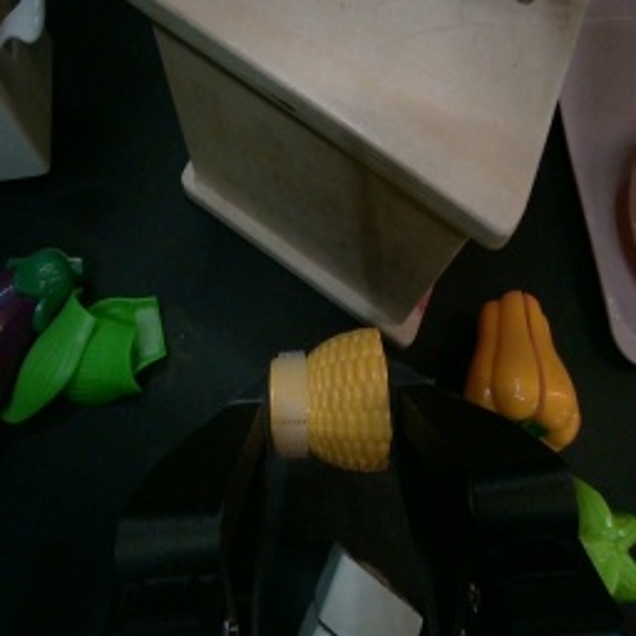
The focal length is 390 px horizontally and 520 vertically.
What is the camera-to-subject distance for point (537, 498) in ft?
0.236

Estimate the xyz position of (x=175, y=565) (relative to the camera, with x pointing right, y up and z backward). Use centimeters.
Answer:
(-2.6, -3.3, -6.9)

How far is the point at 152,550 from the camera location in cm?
6.9

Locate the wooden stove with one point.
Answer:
(376, 125)

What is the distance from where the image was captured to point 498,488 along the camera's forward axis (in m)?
0.073

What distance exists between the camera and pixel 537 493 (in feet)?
0.237

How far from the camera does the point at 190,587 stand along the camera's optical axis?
6.9 cm

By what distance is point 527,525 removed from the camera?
0.235 feet

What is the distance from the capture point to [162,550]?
69 millimetres

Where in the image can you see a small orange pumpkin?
(525, 373)

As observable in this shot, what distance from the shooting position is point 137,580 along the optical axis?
6.9 cm
